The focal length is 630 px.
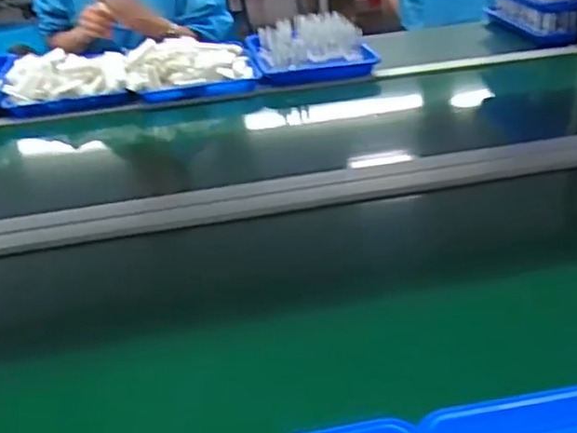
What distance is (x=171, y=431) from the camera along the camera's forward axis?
6.473 feet

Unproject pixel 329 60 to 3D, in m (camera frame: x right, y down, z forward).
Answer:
(0.093, -0.347, 1.416)

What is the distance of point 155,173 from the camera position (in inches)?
70.73

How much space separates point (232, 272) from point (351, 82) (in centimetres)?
86.1

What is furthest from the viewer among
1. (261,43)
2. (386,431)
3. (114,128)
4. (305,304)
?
(305,304)

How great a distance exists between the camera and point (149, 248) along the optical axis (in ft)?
6.126

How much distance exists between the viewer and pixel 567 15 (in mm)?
1438

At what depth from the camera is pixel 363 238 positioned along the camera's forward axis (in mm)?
2083

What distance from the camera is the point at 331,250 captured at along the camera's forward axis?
6.828 ft

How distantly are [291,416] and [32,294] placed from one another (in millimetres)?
860

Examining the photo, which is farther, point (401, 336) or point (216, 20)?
point (401, 336)

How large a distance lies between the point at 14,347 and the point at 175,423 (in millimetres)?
529

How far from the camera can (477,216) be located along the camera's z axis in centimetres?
200.0

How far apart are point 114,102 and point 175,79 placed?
129 millimetres

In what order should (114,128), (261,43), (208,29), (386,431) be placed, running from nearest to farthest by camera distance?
(386,431), (114,128), (261,43), (208,29)

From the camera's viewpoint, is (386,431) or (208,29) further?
(208,29)

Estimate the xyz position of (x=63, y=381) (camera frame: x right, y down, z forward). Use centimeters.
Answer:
(-67.1, 49.2, 190.5)

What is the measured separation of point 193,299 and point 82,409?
454 mm

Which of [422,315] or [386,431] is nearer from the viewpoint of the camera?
[386,431]

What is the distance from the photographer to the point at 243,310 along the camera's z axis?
2037 mm

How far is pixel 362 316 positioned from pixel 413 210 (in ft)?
1.231

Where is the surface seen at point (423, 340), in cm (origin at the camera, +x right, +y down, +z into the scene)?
(38.1, 34.8, 178.6)

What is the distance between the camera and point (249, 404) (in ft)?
6.485
